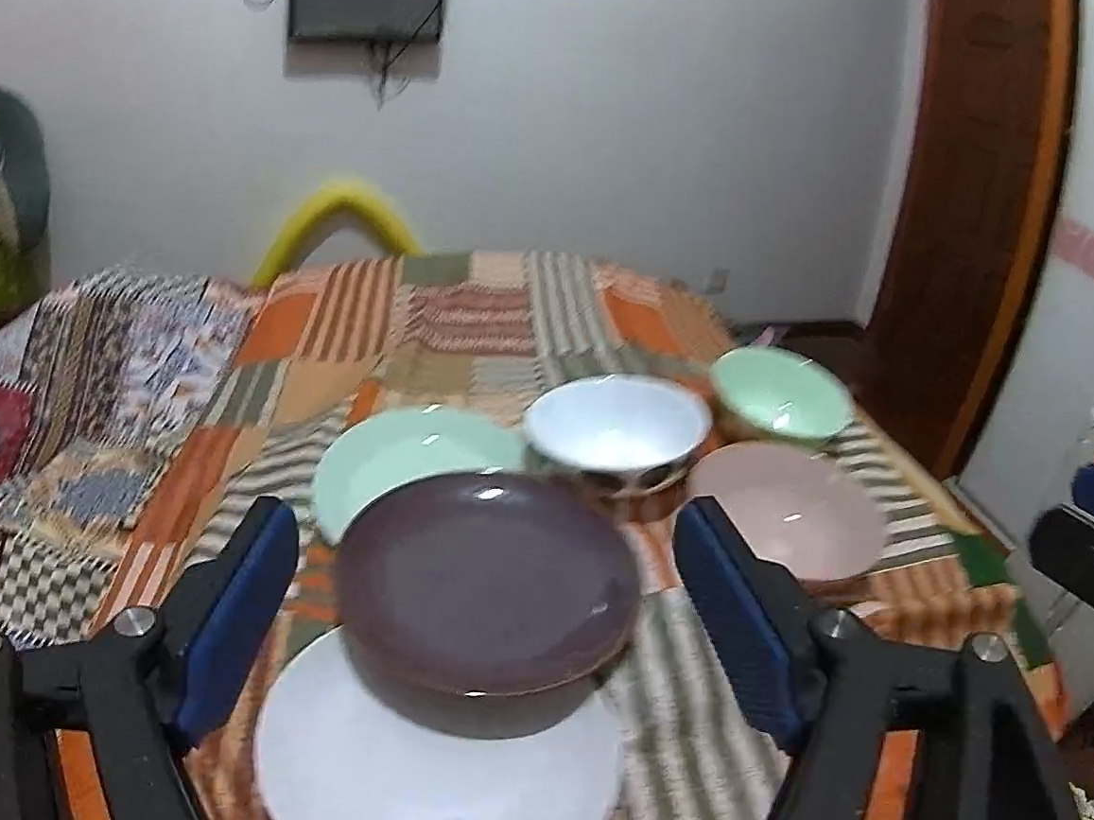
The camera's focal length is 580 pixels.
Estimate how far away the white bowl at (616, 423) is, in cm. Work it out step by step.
True span ≈ 14.7 cm
Opposite edges: (524, 424), (710, 424)
Apparent span = 710 - 524 = 186 px
Distance from the camera = focal length * true span / apparent span = 580 * 14.7 / 186 = 45.8 cm
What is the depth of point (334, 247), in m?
1.55
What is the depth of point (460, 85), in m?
1.44
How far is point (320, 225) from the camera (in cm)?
151.6
